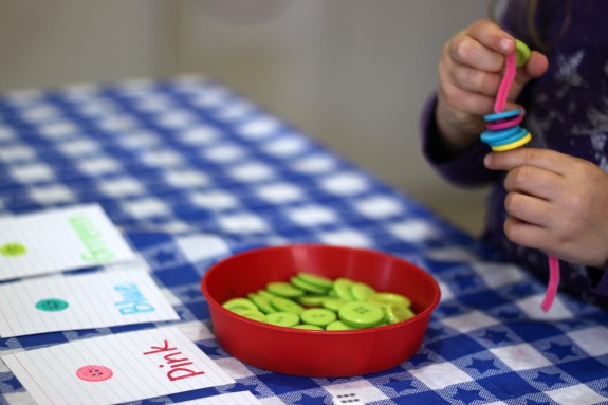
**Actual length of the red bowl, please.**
Roughly 0.137 meters

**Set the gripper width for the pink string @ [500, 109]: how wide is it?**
Roughly 0.006 meters

